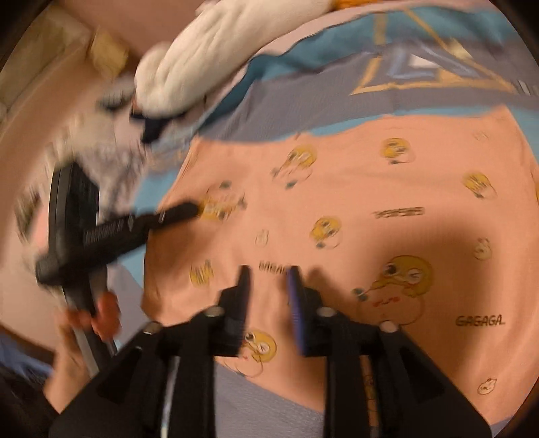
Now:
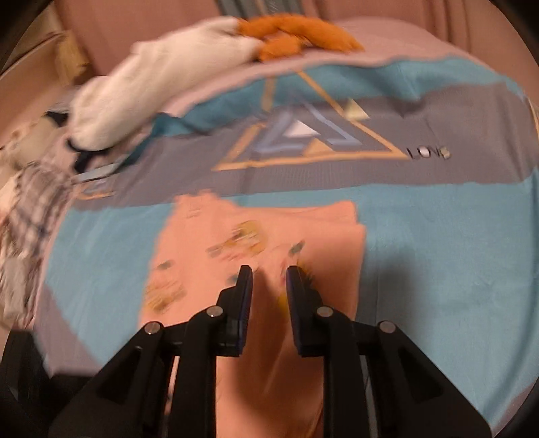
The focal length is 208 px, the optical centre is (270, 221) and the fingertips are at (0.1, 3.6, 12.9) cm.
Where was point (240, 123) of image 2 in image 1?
[353, 58]
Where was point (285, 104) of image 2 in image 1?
[397, 40]
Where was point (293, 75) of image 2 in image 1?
[400, 12]
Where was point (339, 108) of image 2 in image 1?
[445, 46]
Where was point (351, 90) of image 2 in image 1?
[451, 30]
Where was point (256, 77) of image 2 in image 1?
[362, 13]
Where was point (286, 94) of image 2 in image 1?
[396, 31]
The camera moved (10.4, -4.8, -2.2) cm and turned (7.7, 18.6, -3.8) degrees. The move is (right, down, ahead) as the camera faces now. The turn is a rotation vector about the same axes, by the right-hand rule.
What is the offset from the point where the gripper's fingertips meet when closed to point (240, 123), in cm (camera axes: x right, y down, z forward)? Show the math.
In image 1: (353, 58)
Lens distortion: too large to triangulate
Depth by eye ~ 29.9 cm
Right of the camera ~ -4.7 cm
Down from the camera ~ -15.3 cm
Offset = (right, down, depth) - fingertips = (-4.7, -15.3, 29.9) - (0.1, 3.6, 12.9) = (-4.8, -18.9, 17.0) cm
Between the fingers? no
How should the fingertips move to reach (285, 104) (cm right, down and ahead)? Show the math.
In image 1: (397, 40)
Lens distortion: too large to triangulate
Depth by eye ~ 26.2 cm
Right of the camera ~ 2.2 cm
Down from the camera ~ -16.6 cm
Offset = (right, down, depth) - fingertips = (2.2, -16.6, 26.2) - (0.1, 3.6, 12.9) = (2.1, -20.2, 13.3) cm
Between the fingers? no
